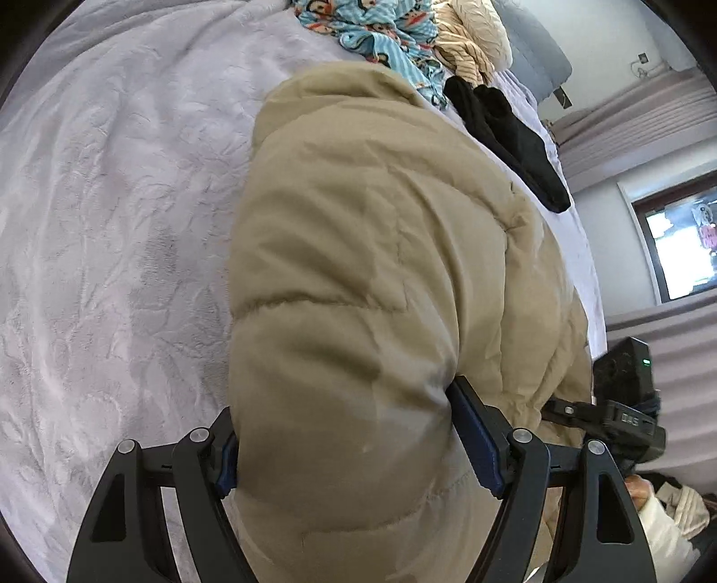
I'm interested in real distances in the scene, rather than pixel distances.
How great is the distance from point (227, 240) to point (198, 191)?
4.5 centimetres

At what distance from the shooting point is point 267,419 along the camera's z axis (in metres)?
0.077

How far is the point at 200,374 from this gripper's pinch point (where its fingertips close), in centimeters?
9.1

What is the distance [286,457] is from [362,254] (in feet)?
0.236

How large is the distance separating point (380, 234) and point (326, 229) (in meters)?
0.019

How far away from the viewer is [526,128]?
577 mm

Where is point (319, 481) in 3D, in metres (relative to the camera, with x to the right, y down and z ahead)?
(-0.014, 0.059, 0.078)

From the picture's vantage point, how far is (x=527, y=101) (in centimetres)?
98.2

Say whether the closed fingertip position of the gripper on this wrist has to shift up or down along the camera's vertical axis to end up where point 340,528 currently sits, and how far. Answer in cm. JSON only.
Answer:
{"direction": "down", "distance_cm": 5.1}

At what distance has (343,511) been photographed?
80 mm

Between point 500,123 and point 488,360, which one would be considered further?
point 500,123

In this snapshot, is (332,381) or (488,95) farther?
(488,95)

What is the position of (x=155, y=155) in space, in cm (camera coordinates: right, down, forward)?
(-15.3, -11.1, 13.9)

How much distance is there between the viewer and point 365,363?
0.084 meters

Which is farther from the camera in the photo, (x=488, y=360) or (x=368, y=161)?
(x=488, y=360)

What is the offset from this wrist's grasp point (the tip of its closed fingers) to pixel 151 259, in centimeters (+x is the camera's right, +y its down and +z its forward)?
(-12.7, -6.2, 0.0)

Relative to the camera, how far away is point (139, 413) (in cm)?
10.8

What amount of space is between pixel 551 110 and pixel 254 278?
2.337 metres

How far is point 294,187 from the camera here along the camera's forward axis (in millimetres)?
96

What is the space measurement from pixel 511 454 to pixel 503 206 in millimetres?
139

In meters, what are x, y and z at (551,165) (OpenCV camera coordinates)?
(0.591, -0.433, 0.626)

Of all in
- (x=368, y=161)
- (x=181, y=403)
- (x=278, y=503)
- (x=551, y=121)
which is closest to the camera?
(x=278, y=503)

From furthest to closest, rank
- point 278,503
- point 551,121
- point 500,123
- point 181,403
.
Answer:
point 551,121 > point 500,123 > point 181,403 > point 278,503

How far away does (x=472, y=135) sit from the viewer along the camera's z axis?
0.447m

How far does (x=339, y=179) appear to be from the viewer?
97 mm

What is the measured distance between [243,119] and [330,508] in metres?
0.279

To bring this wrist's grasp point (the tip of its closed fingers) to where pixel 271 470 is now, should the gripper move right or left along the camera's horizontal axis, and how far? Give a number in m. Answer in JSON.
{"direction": "left", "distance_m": 0.030}
